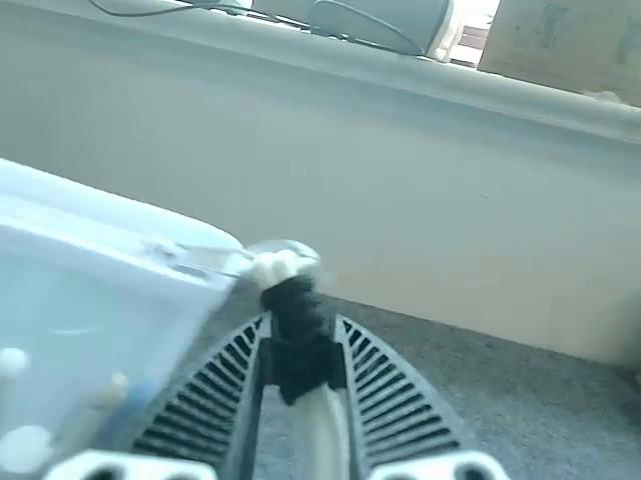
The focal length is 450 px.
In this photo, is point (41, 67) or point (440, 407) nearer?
point (440, 407)

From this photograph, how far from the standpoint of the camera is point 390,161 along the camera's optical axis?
465 mm

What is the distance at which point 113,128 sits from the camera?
1.594ft

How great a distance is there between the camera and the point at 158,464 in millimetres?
74

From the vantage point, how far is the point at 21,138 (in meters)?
0.51

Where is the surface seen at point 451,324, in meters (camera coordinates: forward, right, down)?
(0.528, 0.139, 0.099)

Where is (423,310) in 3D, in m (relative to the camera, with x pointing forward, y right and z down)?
(0.526, 0.106, 0.082)

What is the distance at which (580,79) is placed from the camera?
1.502ft

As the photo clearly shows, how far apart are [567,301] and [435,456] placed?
487 millimetres

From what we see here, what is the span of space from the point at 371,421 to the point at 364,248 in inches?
16.51

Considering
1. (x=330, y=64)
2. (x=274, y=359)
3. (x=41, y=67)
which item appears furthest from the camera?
(x=41, y=67)

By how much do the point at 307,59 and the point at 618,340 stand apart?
0.45 meters

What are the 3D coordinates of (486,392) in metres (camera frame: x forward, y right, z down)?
(0.431, 0.146, 0.145)

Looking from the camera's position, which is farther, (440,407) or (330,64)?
(330,64)

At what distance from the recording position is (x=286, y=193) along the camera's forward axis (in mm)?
491

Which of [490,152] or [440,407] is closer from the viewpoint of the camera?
[440,407]

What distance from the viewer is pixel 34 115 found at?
0.49 m

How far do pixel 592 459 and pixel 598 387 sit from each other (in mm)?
120

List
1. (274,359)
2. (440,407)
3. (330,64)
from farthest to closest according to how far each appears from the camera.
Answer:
(330,64), (274,359), (440,407)

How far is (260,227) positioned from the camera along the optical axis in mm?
510

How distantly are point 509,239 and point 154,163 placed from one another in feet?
1.29

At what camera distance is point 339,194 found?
0.48 meters

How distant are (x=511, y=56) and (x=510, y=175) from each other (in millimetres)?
125
